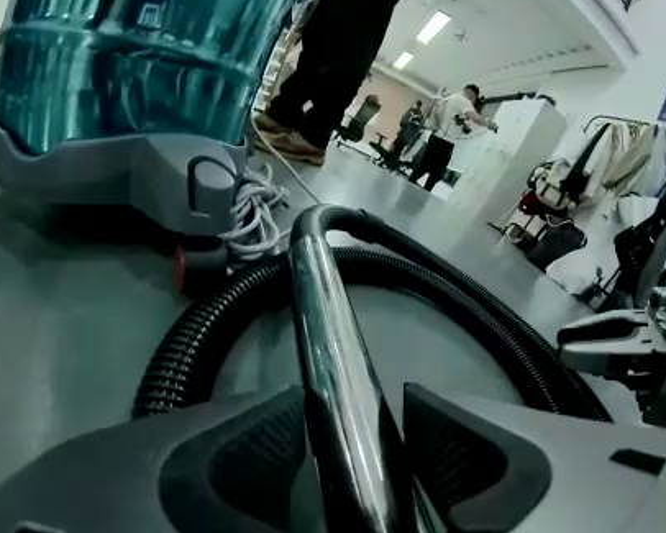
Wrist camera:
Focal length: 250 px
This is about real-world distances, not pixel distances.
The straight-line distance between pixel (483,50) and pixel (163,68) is 16.7 feet.
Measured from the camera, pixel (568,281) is 4.2 feet away.
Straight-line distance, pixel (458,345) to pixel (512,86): 17.5 feet.
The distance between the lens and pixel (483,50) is 9.4 feet.
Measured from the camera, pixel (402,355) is 0.8 feet away.
